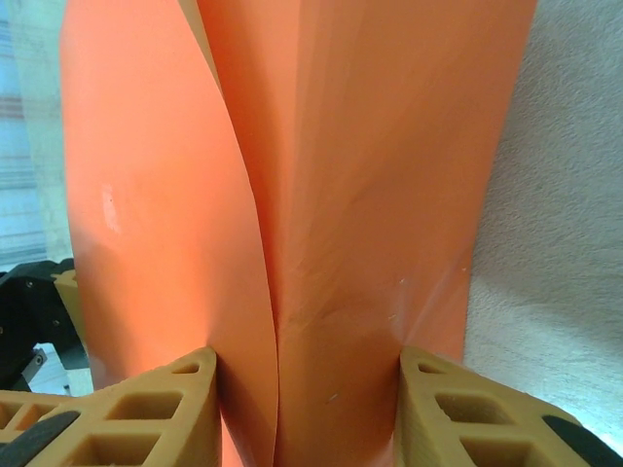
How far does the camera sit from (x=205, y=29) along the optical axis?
7.5 centimetres

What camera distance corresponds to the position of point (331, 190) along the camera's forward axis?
2.58 inches

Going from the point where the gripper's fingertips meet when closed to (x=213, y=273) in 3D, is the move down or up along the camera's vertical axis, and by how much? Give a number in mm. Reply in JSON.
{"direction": "up", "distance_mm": 24}

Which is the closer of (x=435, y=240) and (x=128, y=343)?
(x=435, y=240)

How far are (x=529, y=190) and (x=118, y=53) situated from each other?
0.12m

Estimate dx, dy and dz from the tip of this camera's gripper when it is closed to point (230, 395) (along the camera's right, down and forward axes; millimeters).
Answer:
(-19, 4, -7)

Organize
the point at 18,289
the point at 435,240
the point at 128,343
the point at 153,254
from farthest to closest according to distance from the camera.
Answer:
the point at 18,289 > the point at 128,343 > the point at 153,254 > the point at 435,240

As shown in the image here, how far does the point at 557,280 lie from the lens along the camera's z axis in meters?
0.10

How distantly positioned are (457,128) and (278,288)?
1.87 inches

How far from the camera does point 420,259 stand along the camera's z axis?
0.08 m

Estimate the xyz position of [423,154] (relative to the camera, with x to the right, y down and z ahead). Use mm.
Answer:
(22, -15, 73)

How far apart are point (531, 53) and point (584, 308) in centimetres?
6.4

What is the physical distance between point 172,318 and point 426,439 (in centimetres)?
7.0

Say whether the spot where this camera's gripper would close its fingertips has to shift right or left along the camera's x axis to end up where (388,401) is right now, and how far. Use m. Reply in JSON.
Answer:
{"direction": "right", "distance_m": 0.017}

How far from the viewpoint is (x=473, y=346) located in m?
0.12

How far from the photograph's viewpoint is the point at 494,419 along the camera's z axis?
71 millimetres

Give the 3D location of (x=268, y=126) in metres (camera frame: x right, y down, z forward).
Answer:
(-0.007, -0.018, 0.067)

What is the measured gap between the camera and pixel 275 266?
70 millimetres

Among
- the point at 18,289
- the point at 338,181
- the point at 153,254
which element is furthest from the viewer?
the point at 18,289

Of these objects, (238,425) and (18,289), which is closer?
(238,425)

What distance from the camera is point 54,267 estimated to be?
208mm

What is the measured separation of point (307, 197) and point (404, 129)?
22mm

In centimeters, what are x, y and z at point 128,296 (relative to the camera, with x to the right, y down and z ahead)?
(-5.9, 2.1, 12.5)

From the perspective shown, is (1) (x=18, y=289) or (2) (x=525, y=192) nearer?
(2) (x=525, y=192)

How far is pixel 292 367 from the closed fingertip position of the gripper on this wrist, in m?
0.02

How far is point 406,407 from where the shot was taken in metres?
0.08

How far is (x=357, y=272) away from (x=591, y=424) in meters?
0.04
